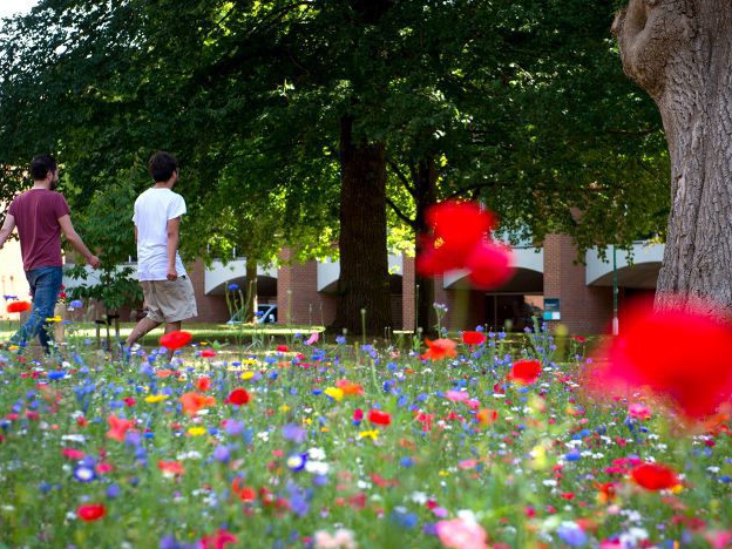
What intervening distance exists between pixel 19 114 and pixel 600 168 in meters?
10.7

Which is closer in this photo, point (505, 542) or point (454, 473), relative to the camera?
point (505, 542)

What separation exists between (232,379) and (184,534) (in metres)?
2.75

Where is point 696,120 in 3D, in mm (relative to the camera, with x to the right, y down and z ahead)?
(2753, -1286, 8461)

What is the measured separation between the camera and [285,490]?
3.03 meters

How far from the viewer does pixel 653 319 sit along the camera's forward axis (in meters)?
8.09

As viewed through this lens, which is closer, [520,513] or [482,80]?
[520,513]

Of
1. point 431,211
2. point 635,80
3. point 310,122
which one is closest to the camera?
point 635,80

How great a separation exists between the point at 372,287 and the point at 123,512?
1451cm

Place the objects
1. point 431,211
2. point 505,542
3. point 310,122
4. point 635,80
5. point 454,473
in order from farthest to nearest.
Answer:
1. point 431,211
2. point 310,122
3. point 635,80
4. point 454,473
5. point 505,542

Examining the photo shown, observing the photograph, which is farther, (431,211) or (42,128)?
(431,211)

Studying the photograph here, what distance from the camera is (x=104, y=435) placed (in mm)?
4077

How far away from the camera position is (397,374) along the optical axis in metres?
6.05

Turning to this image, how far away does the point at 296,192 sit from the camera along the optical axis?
22348 mm

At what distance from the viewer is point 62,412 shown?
4.06m

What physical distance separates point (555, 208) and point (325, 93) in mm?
8906

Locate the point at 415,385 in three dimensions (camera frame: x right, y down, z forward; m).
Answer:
(0.31, 0.68, 6.24)

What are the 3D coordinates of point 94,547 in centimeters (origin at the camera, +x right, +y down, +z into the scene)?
(-81, 81, 303)

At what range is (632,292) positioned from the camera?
43.8 m

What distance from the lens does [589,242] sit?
2295 centimetres

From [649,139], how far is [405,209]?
10.3 metres

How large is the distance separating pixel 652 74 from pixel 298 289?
39.1 meters

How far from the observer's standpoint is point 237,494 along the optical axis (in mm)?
2925
